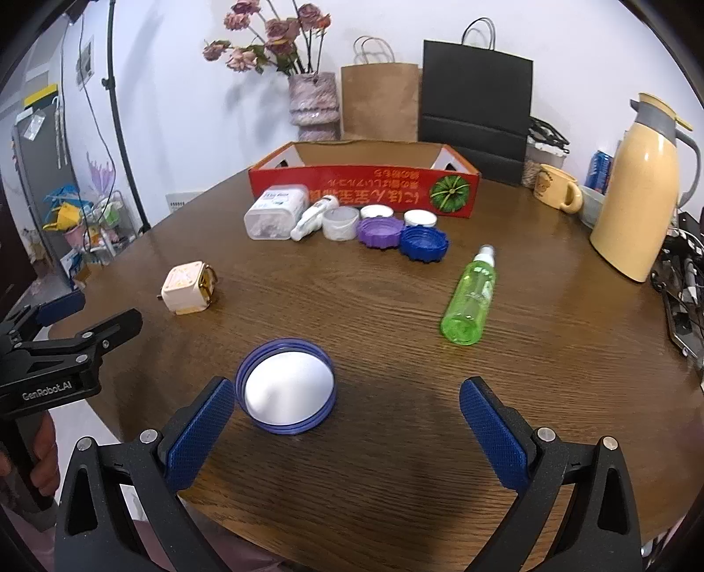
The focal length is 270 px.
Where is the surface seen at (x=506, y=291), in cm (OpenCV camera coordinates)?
(16.0, -0.7, 24.0)

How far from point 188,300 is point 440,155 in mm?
515

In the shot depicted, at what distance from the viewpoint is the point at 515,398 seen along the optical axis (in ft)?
0.52

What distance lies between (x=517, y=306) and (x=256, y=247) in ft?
0.97

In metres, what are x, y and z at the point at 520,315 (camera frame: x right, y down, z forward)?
(0.162, 0.016, 0.216)

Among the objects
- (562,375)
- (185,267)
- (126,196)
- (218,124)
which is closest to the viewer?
(562,375)

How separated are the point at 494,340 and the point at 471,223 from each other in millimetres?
210

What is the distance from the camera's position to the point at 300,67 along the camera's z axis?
0.48 m

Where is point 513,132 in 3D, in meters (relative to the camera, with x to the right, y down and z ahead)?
(0.363, -0.363, 0.428)

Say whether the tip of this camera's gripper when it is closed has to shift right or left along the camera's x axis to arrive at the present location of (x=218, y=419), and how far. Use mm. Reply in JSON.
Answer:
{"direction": "left", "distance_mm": 51}

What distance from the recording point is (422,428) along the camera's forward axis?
151 millimetres

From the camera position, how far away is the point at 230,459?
0.446ft

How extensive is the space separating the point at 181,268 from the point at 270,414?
0.17m

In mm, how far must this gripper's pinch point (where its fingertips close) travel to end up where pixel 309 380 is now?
58

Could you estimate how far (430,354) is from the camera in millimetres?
193

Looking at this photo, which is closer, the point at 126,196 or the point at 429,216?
the point at 429,216

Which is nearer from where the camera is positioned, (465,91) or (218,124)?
(465,91)

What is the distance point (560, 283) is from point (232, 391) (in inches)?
13.36

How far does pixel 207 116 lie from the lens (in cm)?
72.7

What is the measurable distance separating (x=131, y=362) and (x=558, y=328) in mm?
404

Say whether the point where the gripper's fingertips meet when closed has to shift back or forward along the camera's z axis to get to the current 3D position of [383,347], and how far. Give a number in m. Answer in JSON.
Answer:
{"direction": "forward", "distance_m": 0.071}

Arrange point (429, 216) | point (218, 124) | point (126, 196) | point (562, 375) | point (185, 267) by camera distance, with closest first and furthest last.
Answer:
1. point (562, 375)
2. point (185, 267)
3. point (429, 216)
4. point (218, 124)
5. point (126, 196)

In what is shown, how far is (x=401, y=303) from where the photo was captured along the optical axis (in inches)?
9.19

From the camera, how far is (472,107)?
433 mm

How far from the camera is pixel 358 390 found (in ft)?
0.57

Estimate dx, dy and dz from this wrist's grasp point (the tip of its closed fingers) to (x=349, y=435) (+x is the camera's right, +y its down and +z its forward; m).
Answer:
(0.000, 0.048, 0.021)

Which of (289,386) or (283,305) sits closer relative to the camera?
(289,386)
